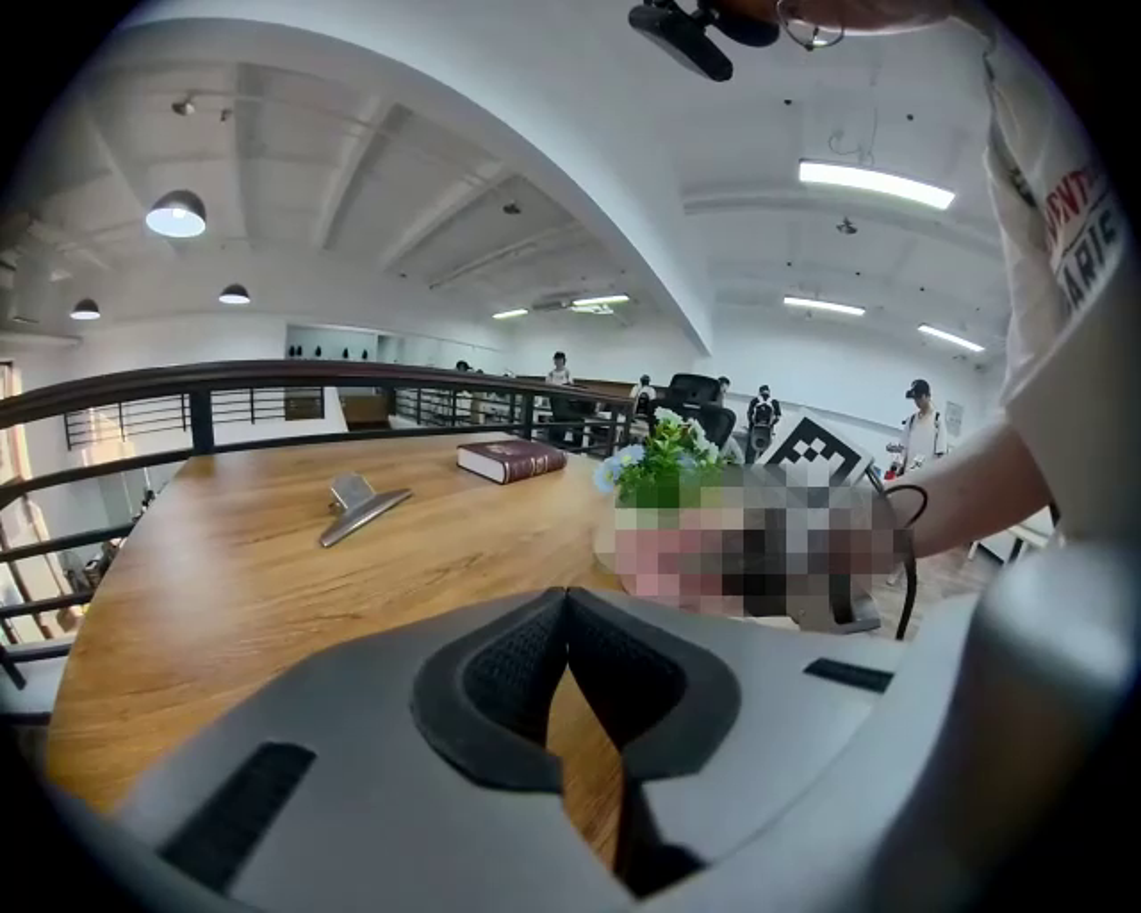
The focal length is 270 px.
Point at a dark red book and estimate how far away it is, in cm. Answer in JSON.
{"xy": [510, 460], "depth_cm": 52.1}
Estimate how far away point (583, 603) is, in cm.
9.3
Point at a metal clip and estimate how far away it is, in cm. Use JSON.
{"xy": [357, 505], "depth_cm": 30.2}
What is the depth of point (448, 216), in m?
2.91
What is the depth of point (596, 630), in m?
0.08
